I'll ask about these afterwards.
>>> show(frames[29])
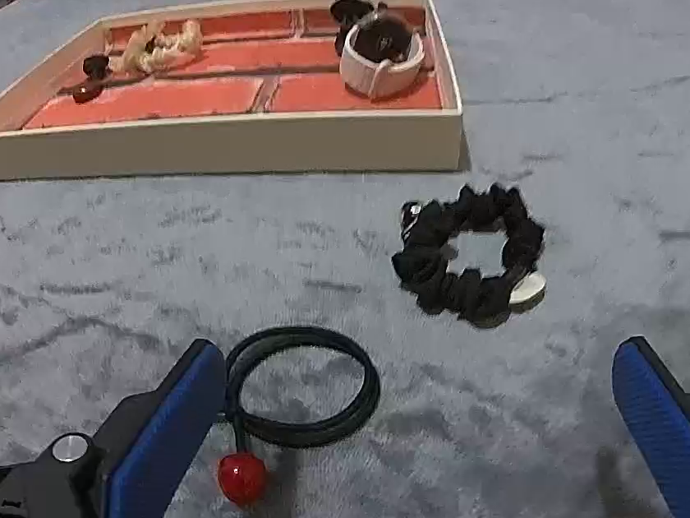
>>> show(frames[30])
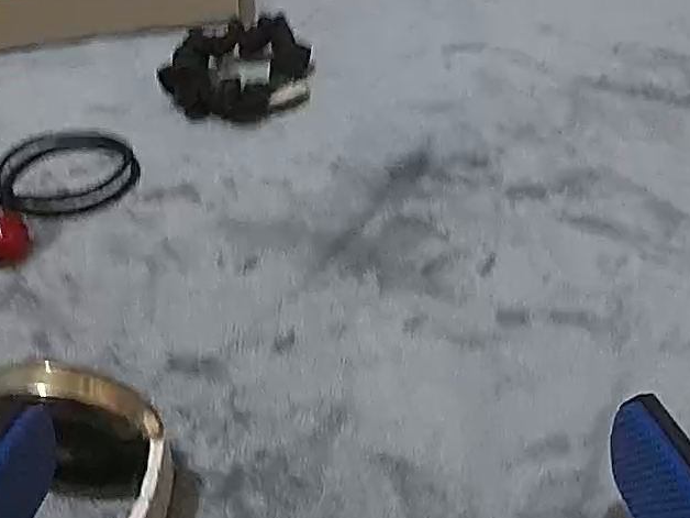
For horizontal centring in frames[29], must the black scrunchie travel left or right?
Left
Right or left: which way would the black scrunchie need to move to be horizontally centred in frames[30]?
Right
